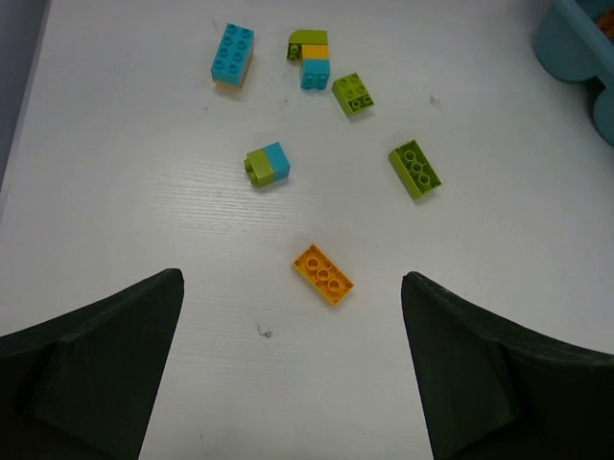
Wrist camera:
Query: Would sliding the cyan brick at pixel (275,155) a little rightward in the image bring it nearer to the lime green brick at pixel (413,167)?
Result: yes
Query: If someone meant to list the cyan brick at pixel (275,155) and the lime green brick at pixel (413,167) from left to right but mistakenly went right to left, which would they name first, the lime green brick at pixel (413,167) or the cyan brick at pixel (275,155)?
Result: the lime green brick
